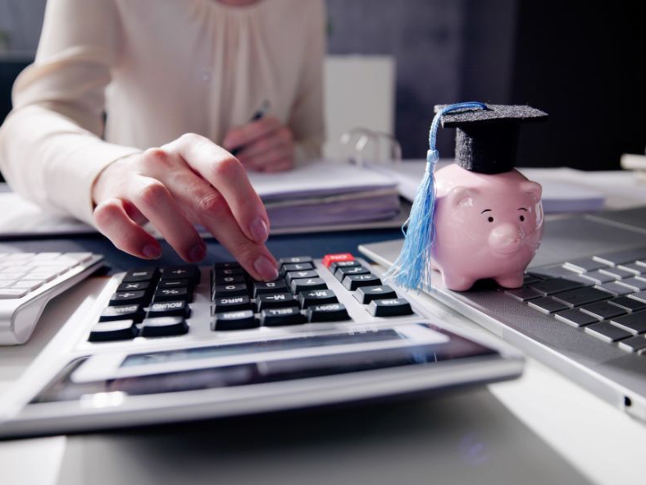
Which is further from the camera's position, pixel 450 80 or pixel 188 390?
pixel 450 80

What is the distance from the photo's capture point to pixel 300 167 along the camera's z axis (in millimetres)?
766

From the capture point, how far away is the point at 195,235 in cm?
40

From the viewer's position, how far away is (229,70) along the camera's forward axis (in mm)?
1026

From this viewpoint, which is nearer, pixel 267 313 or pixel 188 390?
pixel 188 390

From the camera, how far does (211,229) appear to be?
0.38m

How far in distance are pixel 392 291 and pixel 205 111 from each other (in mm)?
844

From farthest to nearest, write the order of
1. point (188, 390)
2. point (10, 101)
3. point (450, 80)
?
1. point (450, 80)
2. point (10, 101)
3. point (188, 390)

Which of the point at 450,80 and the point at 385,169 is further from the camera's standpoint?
the point at 450,80

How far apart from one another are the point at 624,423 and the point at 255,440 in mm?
165

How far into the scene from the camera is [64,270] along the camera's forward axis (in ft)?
1.27

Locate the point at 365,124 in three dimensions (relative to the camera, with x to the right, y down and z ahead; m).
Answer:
(0.20, -0.57, 2.46)

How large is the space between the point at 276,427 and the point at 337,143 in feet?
7.35

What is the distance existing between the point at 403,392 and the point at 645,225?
17.5 inches

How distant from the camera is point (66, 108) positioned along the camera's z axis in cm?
76

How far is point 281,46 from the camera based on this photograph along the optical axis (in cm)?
107

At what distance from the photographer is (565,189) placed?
2.17 ft

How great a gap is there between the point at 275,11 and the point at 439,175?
82 cm

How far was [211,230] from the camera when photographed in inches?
15.0

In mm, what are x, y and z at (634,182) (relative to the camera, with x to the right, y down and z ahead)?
(555, -107, 907)

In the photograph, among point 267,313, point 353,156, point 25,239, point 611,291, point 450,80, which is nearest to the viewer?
point 267,313

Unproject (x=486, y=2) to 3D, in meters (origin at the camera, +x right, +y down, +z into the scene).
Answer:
(0.79, -1.15, 2.46)

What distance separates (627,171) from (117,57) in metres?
1.05
